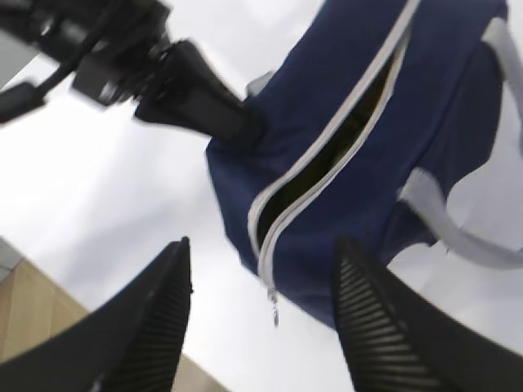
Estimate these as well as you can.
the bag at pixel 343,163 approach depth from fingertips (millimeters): 104
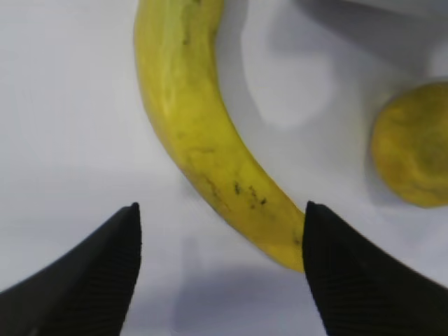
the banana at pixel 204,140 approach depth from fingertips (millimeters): 42
